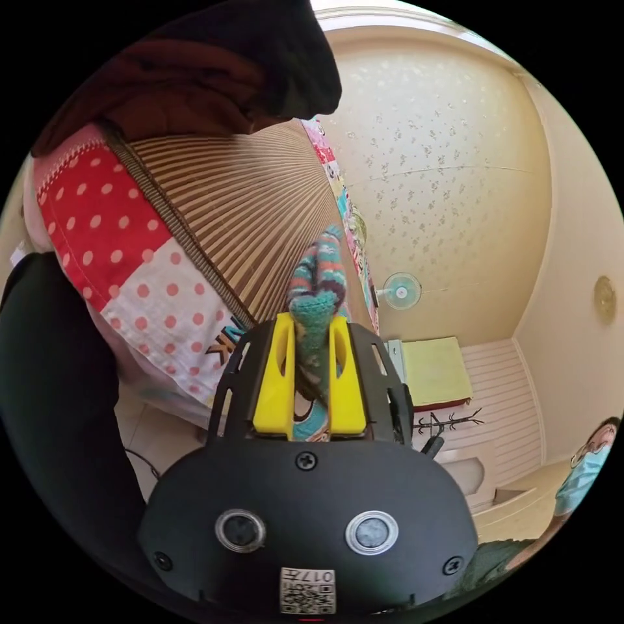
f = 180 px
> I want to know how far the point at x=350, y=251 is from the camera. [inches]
Close to 45.3 in.
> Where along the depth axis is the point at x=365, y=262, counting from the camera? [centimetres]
Estimated at 182.0 cm.
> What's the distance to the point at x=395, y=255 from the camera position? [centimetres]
Close to 196.6 cm.
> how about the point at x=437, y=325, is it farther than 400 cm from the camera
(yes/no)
no
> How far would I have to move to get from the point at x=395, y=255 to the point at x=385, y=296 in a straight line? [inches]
About 19.9 in apart.
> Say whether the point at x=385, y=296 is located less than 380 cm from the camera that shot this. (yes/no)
yes
